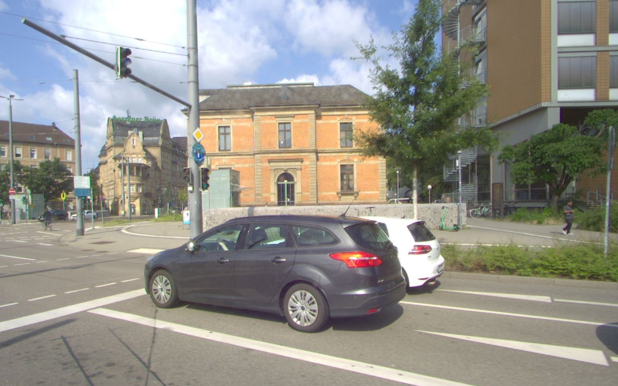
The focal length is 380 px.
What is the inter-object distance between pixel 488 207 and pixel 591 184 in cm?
697

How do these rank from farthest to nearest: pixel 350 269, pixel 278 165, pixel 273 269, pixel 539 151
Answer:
pixel 278 165 → pixel 539 151 → pixel 273 269 → pixel 350 269

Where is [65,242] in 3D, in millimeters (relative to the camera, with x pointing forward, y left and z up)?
(19616, 12978, -2546)

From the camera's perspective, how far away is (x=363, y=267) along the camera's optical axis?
4.76 meters

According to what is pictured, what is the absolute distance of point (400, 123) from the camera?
10.2 metres

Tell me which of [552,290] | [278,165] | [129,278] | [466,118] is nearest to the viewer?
[552,290]

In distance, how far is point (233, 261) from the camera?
5.38 meters

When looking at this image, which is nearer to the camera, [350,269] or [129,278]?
[350,269]

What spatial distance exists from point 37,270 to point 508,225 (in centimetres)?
2356

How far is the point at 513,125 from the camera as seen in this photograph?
31546 mm

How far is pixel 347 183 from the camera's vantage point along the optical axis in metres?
44.3

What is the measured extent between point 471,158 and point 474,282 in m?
29.6

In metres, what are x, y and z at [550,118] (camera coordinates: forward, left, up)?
(27.55, -16.32, 4.82)

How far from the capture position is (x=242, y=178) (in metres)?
39.0

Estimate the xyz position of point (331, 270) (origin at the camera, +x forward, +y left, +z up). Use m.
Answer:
(4.77, -0.27, -0.92)

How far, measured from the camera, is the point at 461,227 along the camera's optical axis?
2031 cm

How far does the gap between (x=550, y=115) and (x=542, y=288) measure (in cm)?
2380

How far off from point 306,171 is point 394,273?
109ft

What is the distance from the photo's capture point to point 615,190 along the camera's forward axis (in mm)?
26490

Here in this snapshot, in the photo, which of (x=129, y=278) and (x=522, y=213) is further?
(x=522, y=213)

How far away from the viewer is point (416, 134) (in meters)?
10.3

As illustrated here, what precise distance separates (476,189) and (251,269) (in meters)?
34.3

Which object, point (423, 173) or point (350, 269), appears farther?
point (423, 173)
